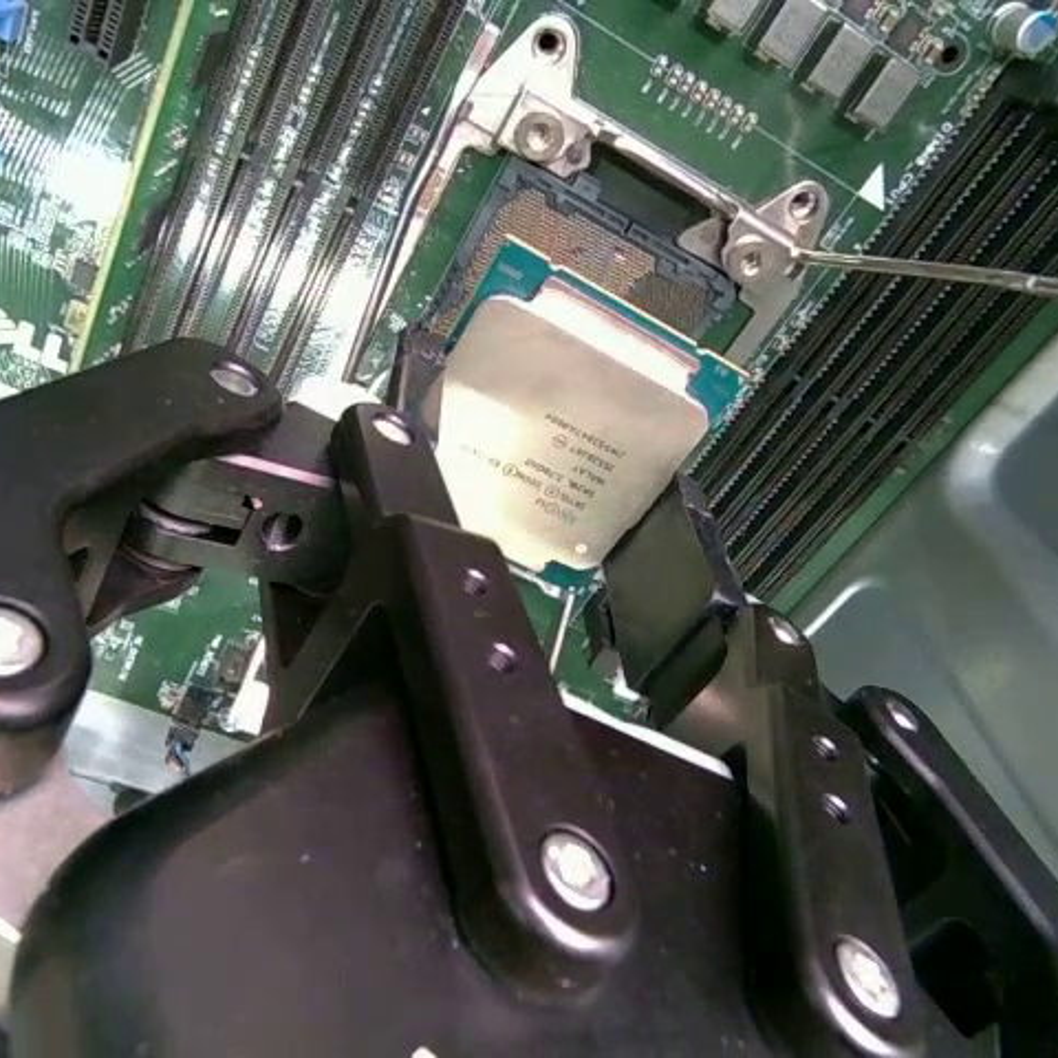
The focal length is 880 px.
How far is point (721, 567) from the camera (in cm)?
13.2
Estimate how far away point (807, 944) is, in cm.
6.9
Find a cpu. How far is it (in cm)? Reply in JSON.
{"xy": [576, 439], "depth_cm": 14.5}
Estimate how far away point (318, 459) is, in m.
0.11
